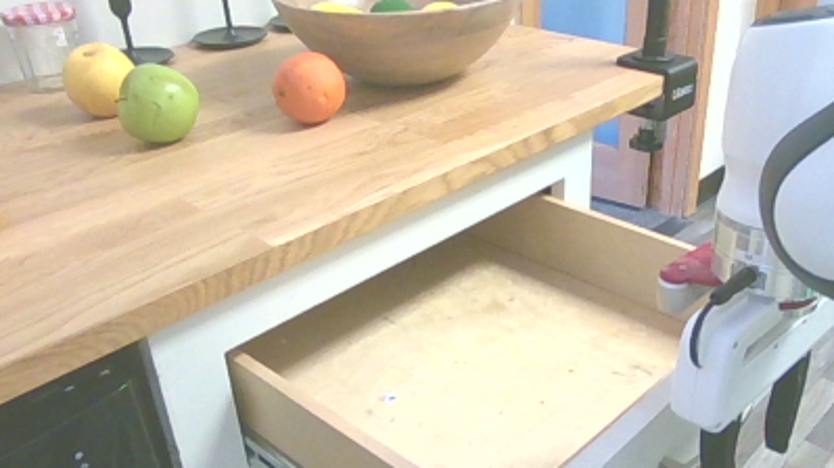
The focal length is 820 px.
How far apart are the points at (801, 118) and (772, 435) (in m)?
0.290
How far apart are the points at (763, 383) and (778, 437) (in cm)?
11.9
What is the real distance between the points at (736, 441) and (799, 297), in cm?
11.6
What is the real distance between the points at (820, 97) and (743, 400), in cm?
20.0
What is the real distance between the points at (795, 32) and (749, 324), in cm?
17.8
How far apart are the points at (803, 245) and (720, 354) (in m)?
0.122
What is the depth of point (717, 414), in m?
0.515
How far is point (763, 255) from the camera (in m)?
0.518
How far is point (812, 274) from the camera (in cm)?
40.5
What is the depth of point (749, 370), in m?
0.533
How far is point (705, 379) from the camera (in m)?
0.510
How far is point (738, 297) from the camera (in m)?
0.526
